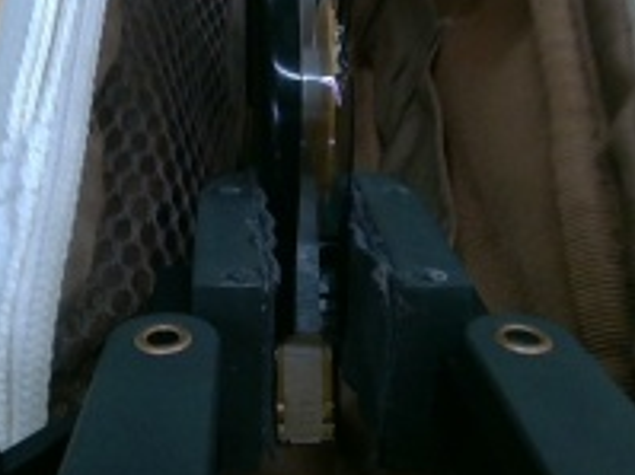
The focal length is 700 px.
distance from the black pen at pixel (301,46) to the pencil case at pixel (49,125) is roughly 3.4 cm
From the look of it, the pencil case at pixel (49,125) is 7.3 cm from the camera.
The distance from point (611,103) to point (534,304) is 3.0 cm.
Between point (11,215) and point (534,304), the one that lies farther from the camera is point (534,304).
The black pen at pixel (301,46) has a depth from the camera of 8.9 cm.
The distance from the camera to point (611,186) is 8.8 cm.
